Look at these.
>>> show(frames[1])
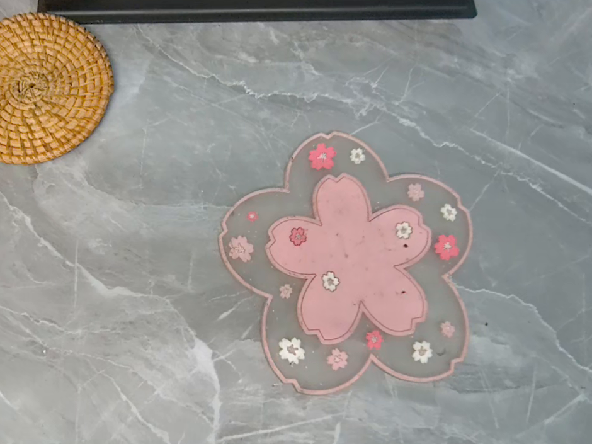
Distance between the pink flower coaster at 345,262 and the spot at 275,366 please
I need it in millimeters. 73 millimetres
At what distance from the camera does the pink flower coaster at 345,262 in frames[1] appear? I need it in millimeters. 267 millimetres
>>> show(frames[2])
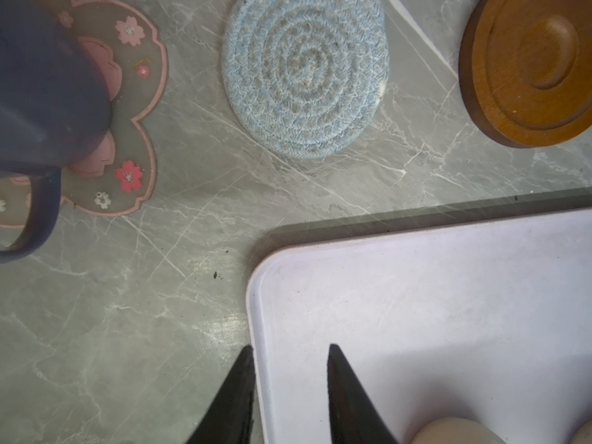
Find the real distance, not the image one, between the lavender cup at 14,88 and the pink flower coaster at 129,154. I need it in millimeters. 68 millimetres
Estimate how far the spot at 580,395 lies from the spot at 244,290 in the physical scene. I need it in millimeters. 301 millimetres
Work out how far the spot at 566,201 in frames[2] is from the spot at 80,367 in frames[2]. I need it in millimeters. 379 millimetres
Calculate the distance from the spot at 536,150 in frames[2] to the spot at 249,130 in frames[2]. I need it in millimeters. 205 millimetres
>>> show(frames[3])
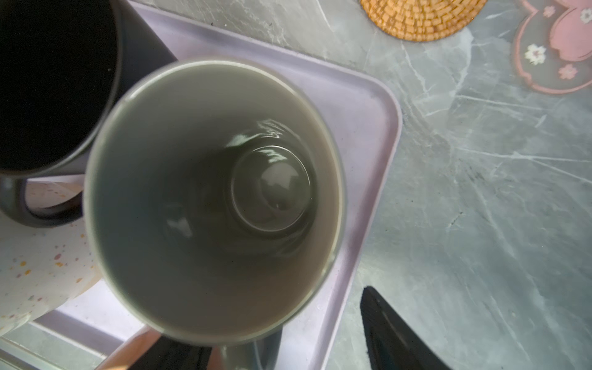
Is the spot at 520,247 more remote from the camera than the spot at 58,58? yes
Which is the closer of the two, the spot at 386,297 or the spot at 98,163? the spot at 98,163
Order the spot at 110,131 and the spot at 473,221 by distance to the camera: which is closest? the spot at 110,131
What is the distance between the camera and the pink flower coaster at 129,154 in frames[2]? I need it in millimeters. 157 millimetres
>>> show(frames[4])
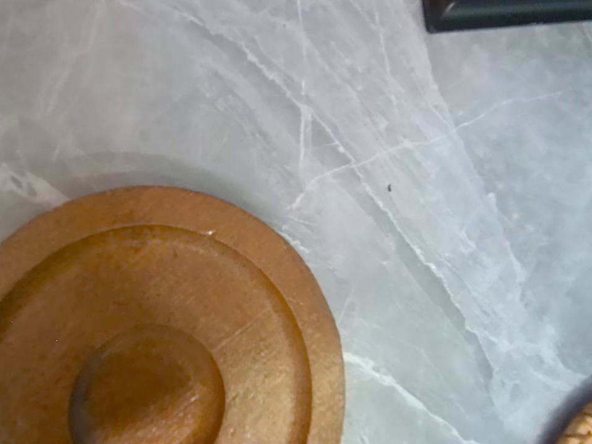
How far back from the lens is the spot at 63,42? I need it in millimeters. 103 millimetres
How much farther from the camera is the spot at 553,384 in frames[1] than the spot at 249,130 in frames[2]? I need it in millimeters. 112 millimetres
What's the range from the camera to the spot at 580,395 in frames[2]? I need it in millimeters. 222 millimetres
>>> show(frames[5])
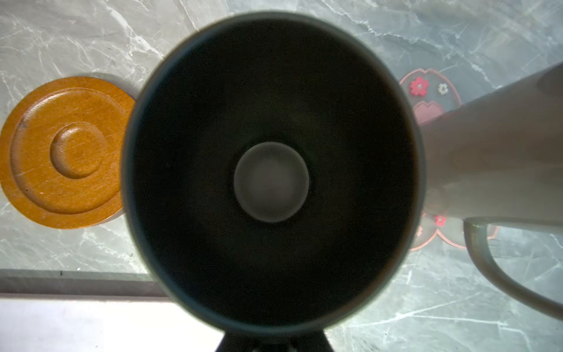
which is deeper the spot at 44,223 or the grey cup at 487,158 the spot at 44,223
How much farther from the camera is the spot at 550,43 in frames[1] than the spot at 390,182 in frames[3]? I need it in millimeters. 192 millimetres
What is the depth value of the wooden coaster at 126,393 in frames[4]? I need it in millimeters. 103 millimetres
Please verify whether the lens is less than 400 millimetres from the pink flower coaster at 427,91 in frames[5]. yes
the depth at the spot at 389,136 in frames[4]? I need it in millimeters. 145 millimetres
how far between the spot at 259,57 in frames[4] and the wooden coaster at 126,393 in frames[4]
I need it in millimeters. 99 millimetres
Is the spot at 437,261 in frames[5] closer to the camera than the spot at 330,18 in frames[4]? no
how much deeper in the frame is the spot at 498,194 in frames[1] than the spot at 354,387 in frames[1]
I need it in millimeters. 64 millimetres
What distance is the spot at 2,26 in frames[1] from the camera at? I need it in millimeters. 270 millimetres
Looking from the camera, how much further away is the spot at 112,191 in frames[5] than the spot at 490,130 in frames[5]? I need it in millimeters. 49 millimetres
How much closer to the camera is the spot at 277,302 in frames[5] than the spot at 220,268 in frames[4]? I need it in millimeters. 41 millimetres
